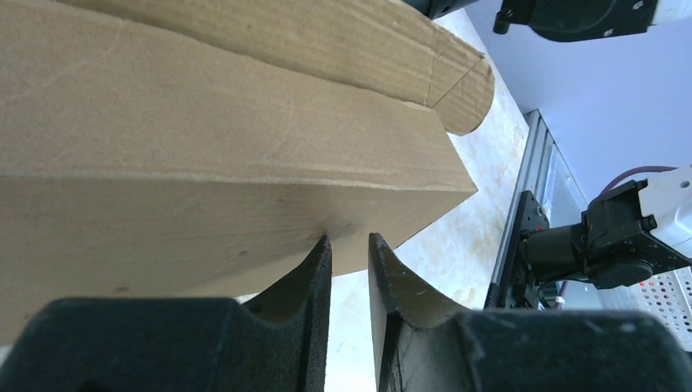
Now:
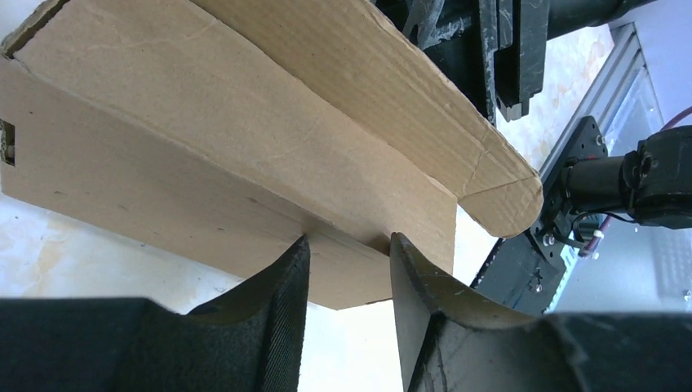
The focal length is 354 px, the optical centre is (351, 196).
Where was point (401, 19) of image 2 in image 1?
hidden
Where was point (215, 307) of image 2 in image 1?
on the gripper
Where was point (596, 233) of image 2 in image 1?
[557, 299]
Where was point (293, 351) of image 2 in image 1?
on the gripper
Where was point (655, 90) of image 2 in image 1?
[566, 161]
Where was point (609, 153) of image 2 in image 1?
[550, 223]
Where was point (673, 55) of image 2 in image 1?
[573, 133]
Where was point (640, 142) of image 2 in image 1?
[583, 213]
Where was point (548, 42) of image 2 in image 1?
[482, 131]
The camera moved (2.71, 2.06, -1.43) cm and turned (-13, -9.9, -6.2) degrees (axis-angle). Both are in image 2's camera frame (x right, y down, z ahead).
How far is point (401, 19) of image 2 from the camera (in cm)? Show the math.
Same point in image 1: hidden, so can't triangulate
Depth by eye ≈ 17.7 cm
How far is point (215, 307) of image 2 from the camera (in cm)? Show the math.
Same point in image 1: it moves with the camera, so can't triangulate
Depth by eye ≈ 7.3 cm
